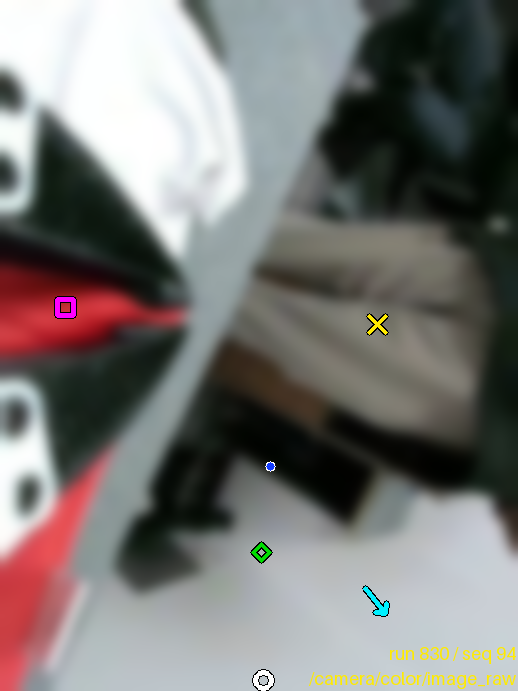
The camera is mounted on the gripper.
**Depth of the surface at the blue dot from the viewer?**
The depth is 136.4 cm.

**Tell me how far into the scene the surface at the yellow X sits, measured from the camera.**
Around 75.8 cm.

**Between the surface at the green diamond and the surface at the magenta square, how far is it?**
Close to 128.0 cm.

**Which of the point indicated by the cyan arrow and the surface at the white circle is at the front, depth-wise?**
The surface at the white circle, it seems.

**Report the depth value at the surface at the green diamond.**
Approximately 126.8 cm.

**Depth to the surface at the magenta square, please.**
It's 12.3 cm away.

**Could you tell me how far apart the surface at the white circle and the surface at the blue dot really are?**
Around 54.1 cm.

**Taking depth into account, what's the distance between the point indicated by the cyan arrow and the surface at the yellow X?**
About 70.4 cm.

